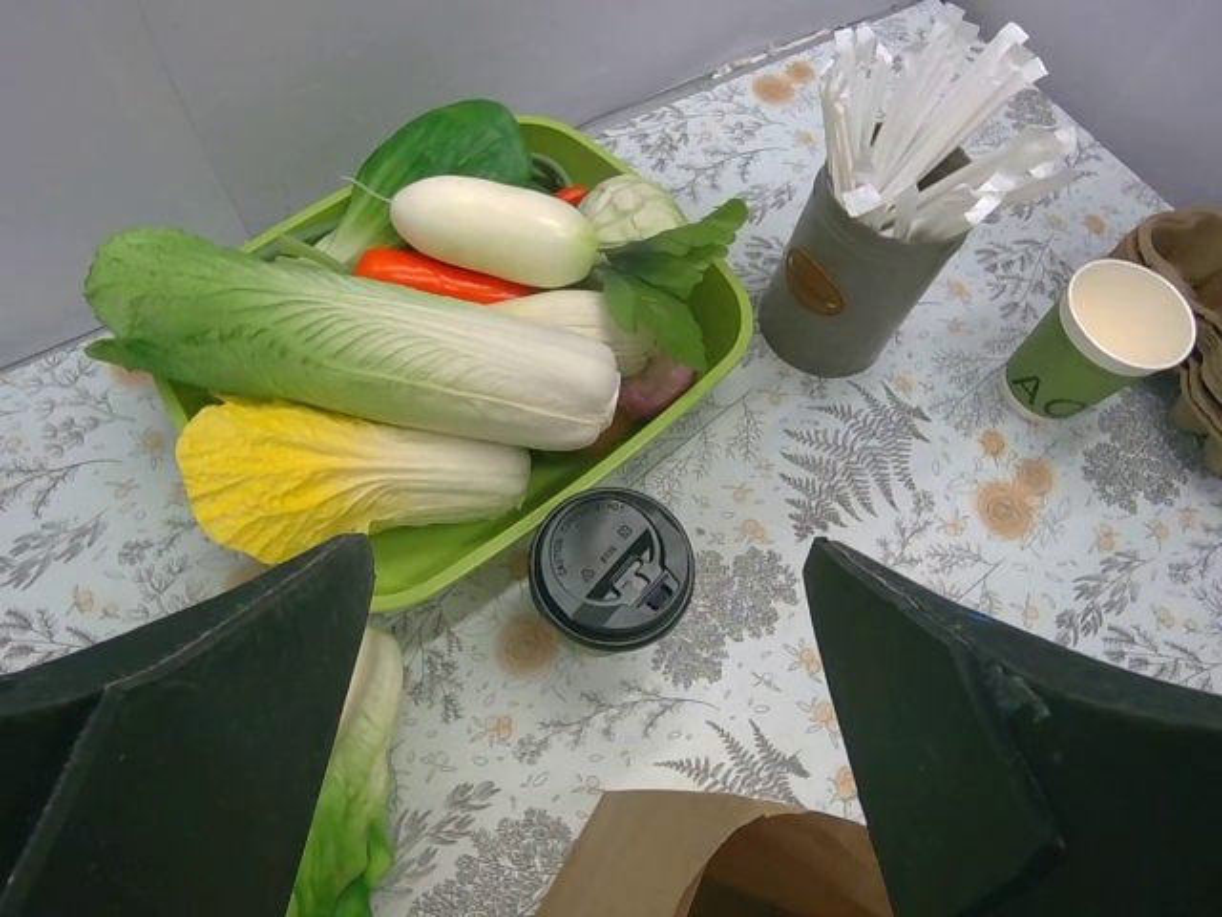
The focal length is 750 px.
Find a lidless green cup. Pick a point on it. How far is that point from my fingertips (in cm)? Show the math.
Where the fingertips would meet: pixel (589, 556), depth ≈ 14.9 cm
Lidless green cup: pixel (1121, 325), depth ≈ 50.0 cm
Ahead = object depth - fingertip depth = 50.0 - 14.9 = 35.1 cm
Right of the fingertips ≈ 35.6 cm
Down from the fingertips ≈ -11.2 cm
Distance = √(ahead² + right² + down²) = √(35.1² + 35.6² + (-11.2)²) = 51.2 cm
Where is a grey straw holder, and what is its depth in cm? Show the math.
Location: (846, 285)
Opposite edges: (784, 257), (907, 313)
Size in pixels = √((907 - 784)² + (313 - 257)²) = 135 px
Actual size ≈ 9.5 cm
Depth = focal length × actual size / size in pixels = 750 × 9.5 / 135 = 52.8 cm
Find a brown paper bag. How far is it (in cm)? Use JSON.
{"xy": [694, 841], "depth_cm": 19.3}
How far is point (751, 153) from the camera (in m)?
0.69
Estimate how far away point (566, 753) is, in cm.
46.4
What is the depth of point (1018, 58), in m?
0.45
